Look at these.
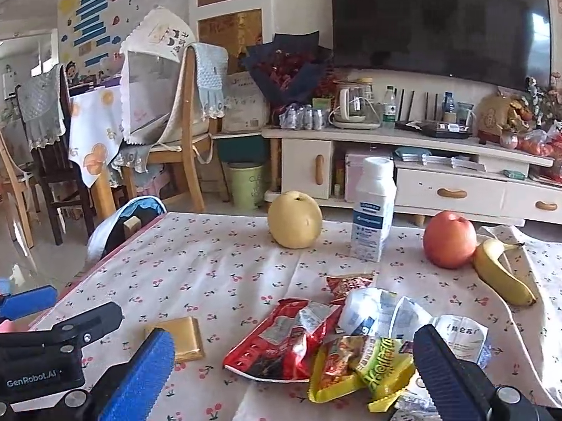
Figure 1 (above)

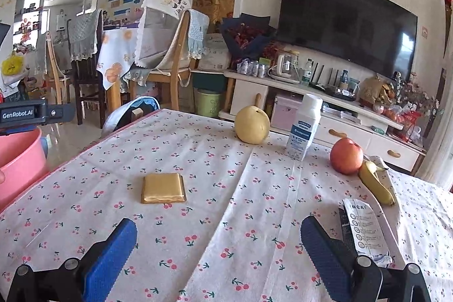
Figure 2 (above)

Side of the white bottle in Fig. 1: right.
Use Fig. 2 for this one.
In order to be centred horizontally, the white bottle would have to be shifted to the left.
